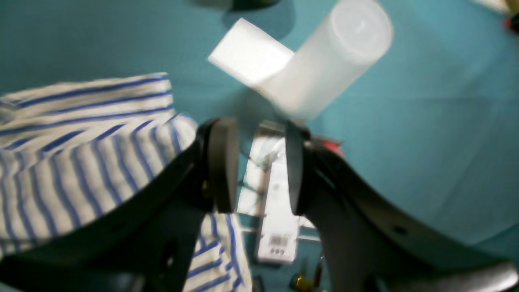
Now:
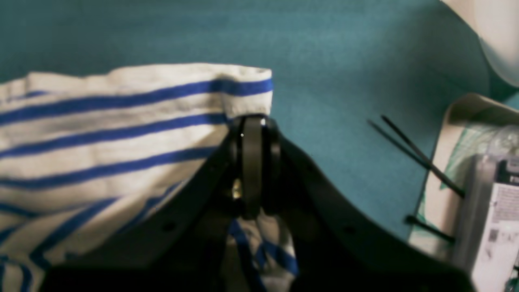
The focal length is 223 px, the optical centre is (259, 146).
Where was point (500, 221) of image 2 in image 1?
[277, 179]
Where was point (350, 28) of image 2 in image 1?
[207, 96]
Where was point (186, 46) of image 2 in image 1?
[134, 98]
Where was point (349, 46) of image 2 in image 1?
[207, 103]
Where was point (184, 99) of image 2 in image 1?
[129, 117]
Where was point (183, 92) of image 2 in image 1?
[129, 115]
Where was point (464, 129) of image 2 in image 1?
[266, 139]
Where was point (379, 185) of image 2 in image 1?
hidden
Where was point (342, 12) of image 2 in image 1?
[204, 90]
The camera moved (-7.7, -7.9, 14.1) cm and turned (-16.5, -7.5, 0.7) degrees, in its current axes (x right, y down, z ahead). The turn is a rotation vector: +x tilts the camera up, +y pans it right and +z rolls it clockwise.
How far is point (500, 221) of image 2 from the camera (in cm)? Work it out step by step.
In image 1: (277, 179)
Lens distortion: too large to triangulate
Estimated depth ≈ 12.0 cm
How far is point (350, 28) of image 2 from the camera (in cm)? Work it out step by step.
In image 1: (207, 96)
Lens distortion: small
Without the rotation = (207, 96) rotated by (16.5, 7.5, -0.7) degrees = (232, 24)
Parallax in x = 232 − 350 = -118 px
Pixels from centre = 232 − 259 = -27 px
Depth = (focal length × move right − pixels from centre × move ahead) ÷ parallax = (223 × (-7.7) − (-27) × 14.1) ÷ (-118) = (-1717.1 − (-380.7)) ÷ (-118) = -1336.4 ÷ (-118) = 11.3 cm
